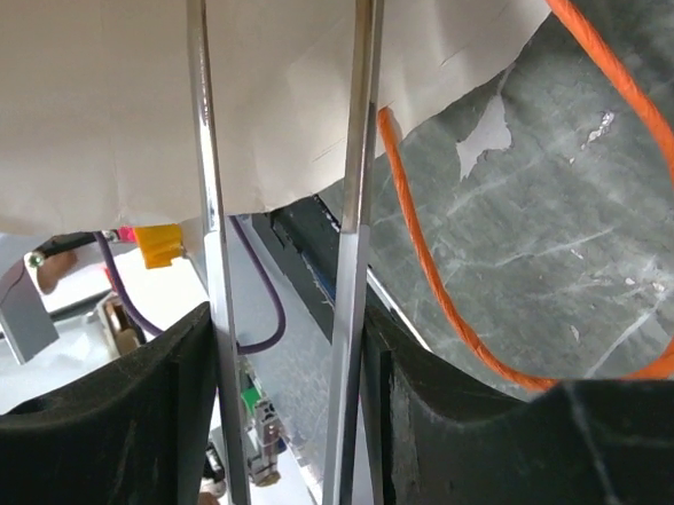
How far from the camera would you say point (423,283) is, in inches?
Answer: Close to 10.0 in.
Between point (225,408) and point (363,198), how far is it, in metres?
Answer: Roughly 0.064 m.
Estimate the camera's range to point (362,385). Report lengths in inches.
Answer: Point (362,385) sits about 5.0 in away.
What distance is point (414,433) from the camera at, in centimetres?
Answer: Roughly 7.1 cm.
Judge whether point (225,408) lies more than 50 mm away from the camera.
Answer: yes
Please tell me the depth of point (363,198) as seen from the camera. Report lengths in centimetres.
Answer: I'd estimate 12.8 cm.
